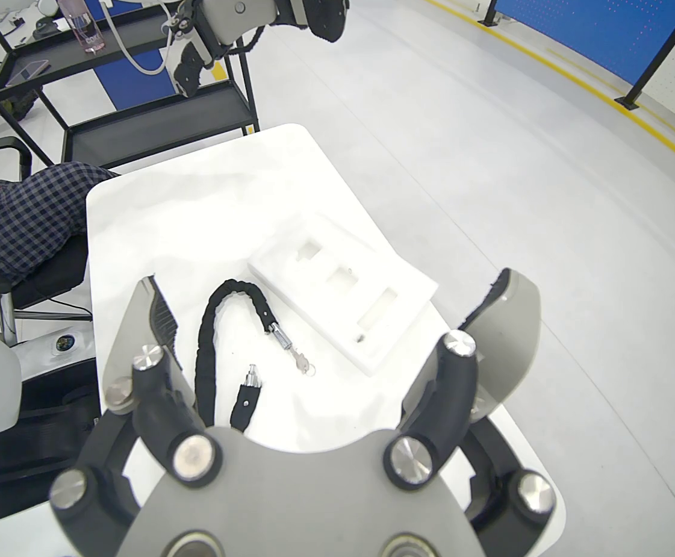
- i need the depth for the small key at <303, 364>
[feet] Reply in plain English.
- The depth at the small key at <303, 364> is 1.6 feet.
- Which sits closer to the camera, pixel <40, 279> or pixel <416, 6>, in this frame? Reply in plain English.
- In this photo, of pixel <40, 279> and pixel <416, 6>, the one closer to the camera is pixel <40, 279>.
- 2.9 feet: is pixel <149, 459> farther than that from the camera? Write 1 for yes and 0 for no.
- 0
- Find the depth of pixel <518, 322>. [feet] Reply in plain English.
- The range from the camera to pixel <518, 322> is 0.3 feet.
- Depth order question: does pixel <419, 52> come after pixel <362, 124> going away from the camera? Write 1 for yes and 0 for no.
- 1
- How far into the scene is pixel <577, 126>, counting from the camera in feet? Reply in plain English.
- From the viewpoint of this photo, pixel <577, 126> is 6.3 feet away.
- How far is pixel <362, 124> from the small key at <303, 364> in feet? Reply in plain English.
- Pixel <362, 124> and the small key at <303, 364> are 5.7 feet apart.
